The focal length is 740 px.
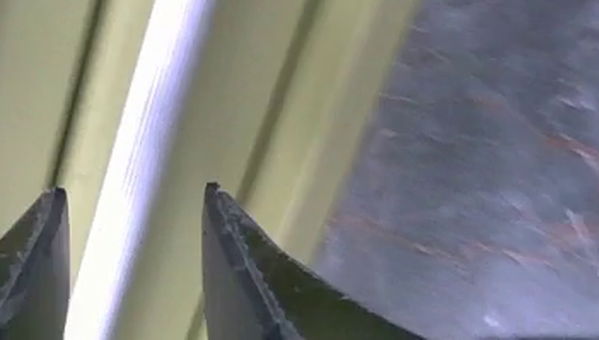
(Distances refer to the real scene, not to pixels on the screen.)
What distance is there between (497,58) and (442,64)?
1.5cm

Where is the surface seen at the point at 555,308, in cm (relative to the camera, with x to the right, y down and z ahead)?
(5.3, 2.9, 17.3)

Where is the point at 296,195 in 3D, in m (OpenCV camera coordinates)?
(-0.002, 0.007, 0.209)

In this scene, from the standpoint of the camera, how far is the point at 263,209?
213mm

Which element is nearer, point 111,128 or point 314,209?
point 111,128

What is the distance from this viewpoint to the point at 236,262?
0.11m

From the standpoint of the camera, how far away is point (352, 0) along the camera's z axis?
19.3cm

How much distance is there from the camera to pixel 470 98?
188mm

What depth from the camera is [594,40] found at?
167 millimetres

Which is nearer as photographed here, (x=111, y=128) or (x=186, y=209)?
(x=111, y=128)

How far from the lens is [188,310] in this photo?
0.22 metres

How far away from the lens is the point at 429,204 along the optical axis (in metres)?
0.20

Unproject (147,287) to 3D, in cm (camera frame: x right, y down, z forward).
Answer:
(-4.3, 3.3, 20.5)

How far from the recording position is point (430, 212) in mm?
196

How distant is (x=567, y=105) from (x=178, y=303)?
0.378ft

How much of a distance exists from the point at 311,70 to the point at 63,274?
0.09m

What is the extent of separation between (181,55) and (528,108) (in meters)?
0.08

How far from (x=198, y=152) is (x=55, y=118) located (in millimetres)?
41

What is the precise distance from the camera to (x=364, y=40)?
0.638 ft

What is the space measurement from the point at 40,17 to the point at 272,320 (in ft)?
0.33
